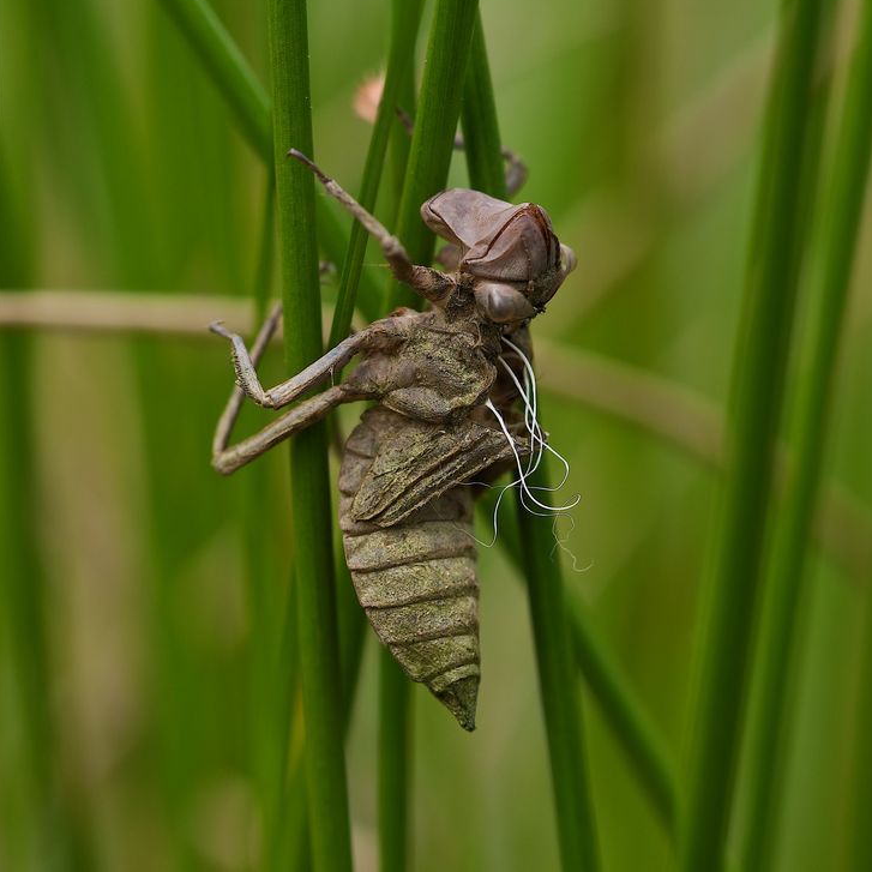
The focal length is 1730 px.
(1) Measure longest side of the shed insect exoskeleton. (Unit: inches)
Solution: 1.0
